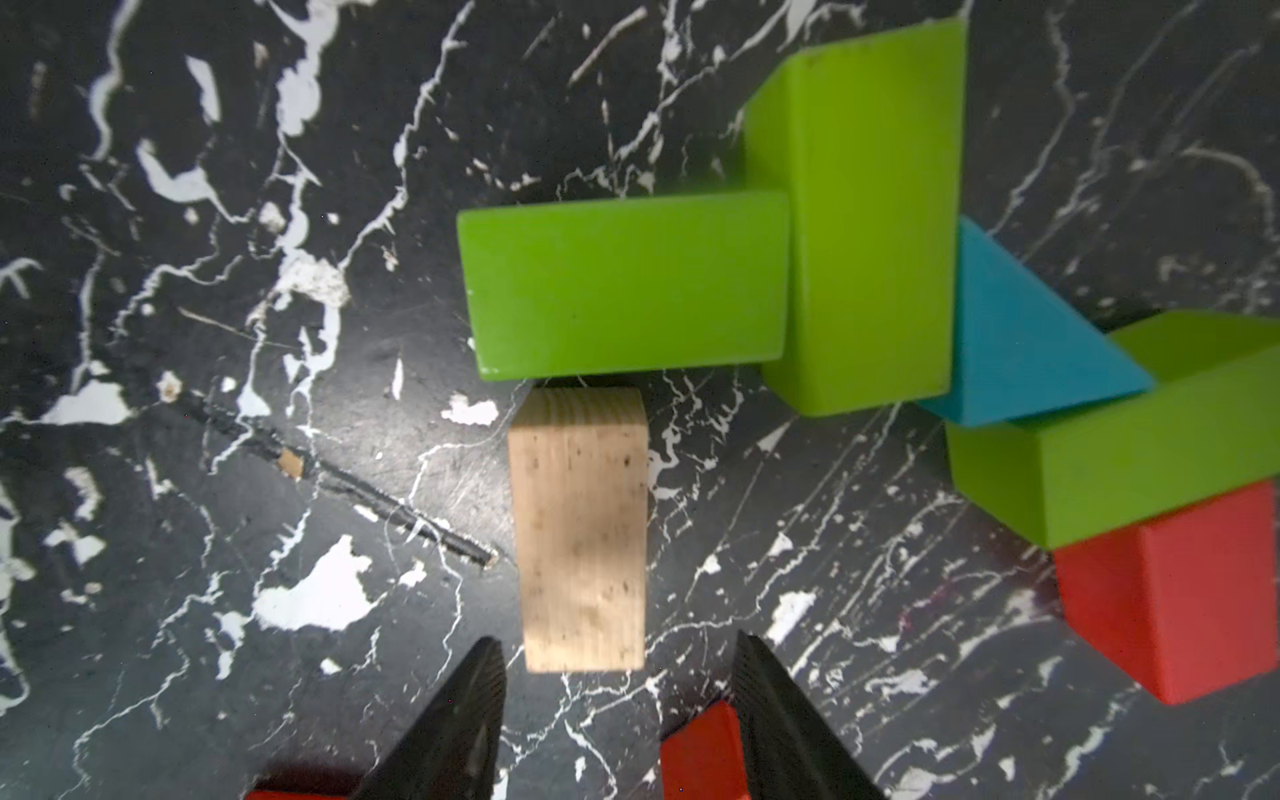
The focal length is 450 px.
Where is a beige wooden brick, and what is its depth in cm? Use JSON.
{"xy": [577, 526], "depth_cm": 10.0}
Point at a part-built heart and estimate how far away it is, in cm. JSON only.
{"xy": [866, 208], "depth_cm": 8.2}
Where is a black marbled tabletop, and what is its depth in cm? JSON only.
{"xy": [208, 485], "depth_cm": 12.4}
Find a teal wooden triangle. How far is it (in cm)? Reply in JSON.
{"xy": [1018, 339], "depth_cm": 8.9}
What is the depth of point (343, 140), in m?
0.102
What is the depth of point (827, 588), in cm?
14.1
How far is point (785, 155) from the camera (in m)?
0.082
